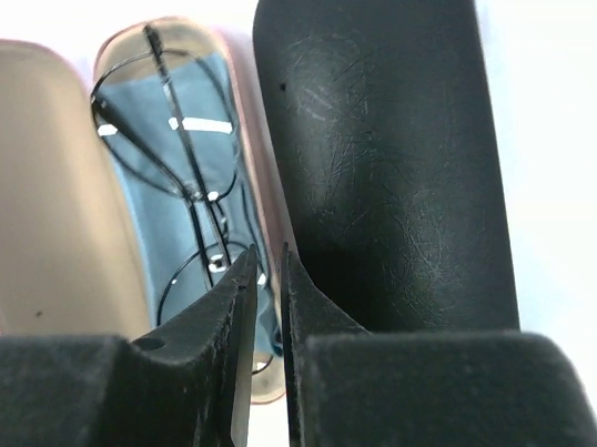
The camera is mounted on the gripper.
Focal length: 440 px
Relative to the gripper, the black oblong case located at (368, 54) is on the right.
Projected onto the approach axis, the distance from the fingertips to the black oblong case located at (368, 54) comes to twenty millimetres.
